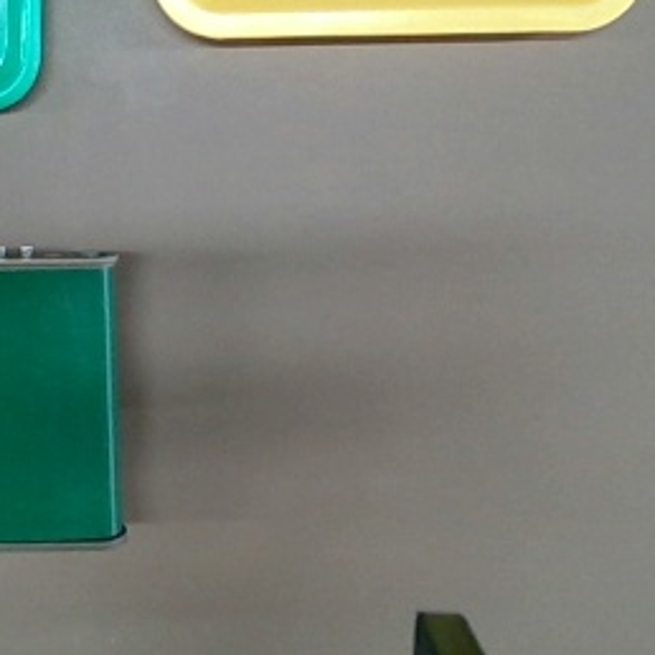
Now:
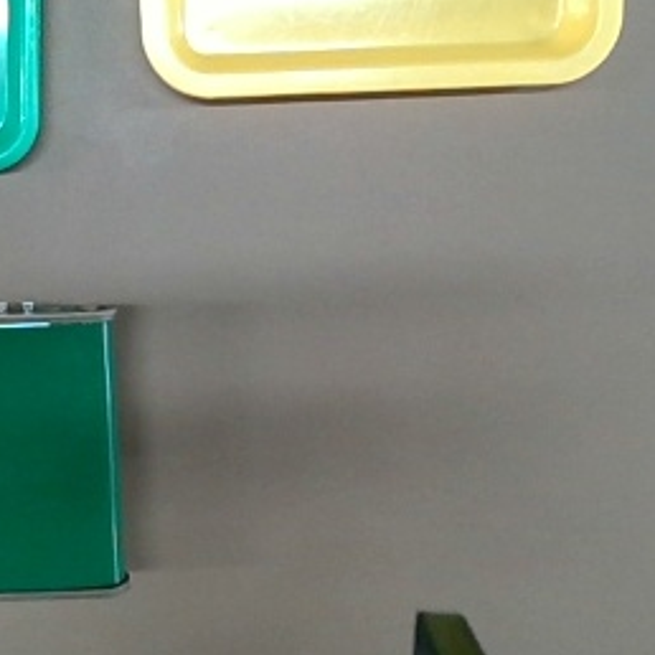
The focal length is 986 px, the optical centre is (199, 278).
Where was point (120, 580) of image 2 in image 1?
[117, 533]
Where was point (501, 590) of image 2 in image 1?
[502, 549]
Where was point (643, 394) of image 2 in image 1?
[654, 354]
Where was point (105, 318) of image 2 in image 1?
[105, 265]
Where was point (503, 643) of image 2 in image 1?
[503, 602]
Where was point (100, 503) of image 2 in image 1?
[98, 455]
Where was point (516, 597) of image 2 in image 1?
[517, 556]
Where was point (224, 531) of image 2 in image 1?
[223, 485]
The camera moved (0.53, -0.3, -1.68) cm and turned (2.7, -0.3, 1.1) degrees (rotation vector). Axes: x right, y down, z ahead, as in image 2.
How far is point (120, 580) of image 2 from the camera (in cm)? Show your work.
In image 1: (117, 533)
Lens distortion: small
Corrected for the turn = (117, 533) rotated by (-2.7, 0.3, -1.1) degrees = (127, 585)
Disparity in x = 127 − 120 = 7 px, too small to triangulate
Depth by eye ≈ 55.0 cm
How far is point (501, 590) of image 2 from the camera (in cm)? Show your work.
In image 1: (502, 549)
Lens distortion: small
Corrected for the turn = (502, 549) rotated by (-2.7, 0.3, -1.1) degrees = (518, 594)
Disparity in x = 518 − 501 = 17 px
Pixels from centre = 518 − 199 = 319 px
Depth = (focal length × move right − pixels from centre × move ahead) ÷ disparity = (986 × 0.53 − 319 × (-1.68)) ÷ 17 = (522.58 − (-535.92)) ÷ 17 = 1058.5 ÷ 17 = 62.3 cm
